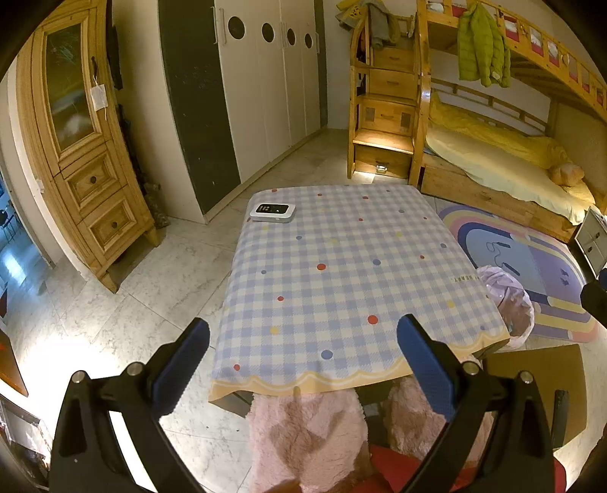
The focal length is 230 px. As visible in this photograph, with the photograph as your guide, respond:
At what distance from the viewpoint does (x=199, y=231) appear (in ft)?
3.955

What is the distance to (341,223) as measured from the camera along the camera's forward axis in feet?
1.570

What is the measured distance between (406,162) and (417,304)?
1392 mm

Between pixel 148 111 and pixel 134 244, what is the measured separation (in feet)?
2.558

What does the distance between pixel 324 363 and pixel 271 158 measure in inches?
65.67

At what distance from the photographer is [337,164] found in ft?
5.698

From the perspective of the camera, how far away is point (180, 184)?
1.087 m

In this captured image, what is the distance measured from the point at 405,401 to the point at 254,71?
5.591ft

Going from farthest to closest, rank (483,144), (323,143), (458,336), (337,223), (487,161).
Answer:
(323,143), (483,144), (487,161), (337,223), (458,336)

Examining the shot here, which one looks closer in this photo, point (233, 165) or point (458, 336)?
point (458, 336)

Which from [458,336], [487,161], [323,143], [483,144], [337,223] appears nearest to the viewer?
[458,336]

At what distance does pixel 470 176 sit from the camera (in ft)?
3.646

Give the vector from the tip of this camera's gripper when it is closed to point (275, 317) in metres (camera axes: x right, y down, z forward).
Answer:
(-0.039, 0.053, 0.199)

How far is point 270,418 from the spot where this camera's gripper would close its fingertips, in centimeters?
20.3

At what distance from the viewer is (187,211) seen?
1226mm

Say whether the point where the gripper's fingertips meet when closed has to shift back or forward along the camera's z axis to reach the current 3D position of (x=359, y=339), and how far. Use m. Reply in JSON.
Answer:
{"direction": "forward", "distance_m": 0.163}

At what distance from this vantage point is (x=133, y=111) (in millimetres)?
816

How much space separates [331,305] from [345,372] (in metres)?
0.105

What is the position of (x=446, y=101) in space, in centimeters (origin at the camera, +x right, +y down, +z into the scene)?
(158.2, -171.1, 177.2)

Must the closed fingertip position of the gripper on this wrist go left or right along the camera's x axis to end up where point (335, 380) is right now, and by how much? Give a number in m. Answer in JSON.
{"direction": "right", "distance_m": 0.041}

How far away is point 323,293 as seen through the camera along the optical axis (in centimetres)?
35.4

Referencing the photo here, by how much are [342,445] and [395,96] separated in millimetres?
2179

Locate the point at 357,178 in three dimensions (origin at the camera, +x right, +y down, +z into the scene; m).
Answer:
(0.380, -0.546, 1.537)

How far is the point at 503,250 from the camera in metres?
0.951

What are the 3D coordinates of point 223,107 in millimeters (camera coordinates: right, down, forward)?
(-435, -822, 1043)

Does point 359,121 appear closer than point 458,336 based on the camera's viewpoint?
No

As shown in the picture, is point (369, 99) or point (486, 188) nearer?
point (486, 188)
